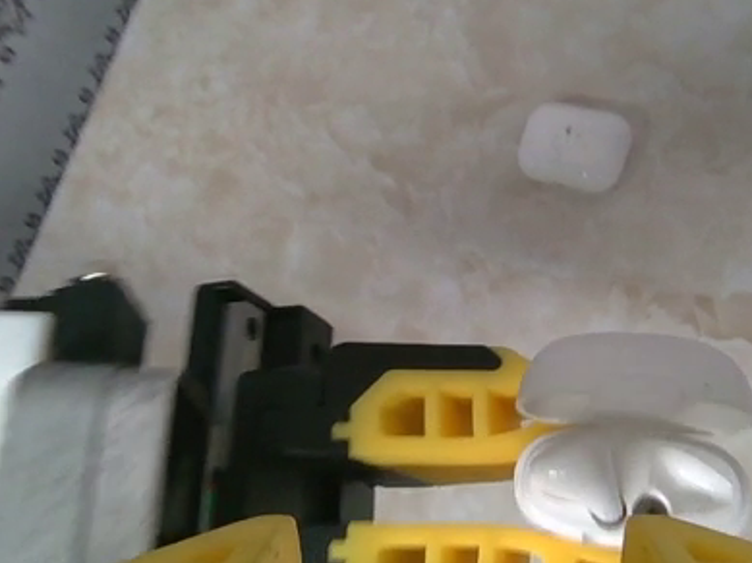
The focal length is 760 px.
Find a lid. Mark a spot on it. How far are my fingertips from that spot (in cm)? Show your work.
Where the fingertips would meet: pixel (461, 553), depth ≈ 9.3 cm
Lid: pixel (673, 382), depth ≈ 13.9 cm
Ahead = object depth - fingertip depth = 13.9 - 9.3 = 4.6 cm
Right of the fingertips ≈ 3.9 cm
Down from the fingertips ≈ -1.4 cm
Distance = √(ahead² + right² + down²) = √(4.6² + 3.9² + (-1.4)²) = 6.2 cm
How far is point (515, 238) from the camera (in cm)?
43.0
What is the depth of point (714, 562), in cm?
7.8
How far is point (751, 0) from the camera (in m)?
0.41
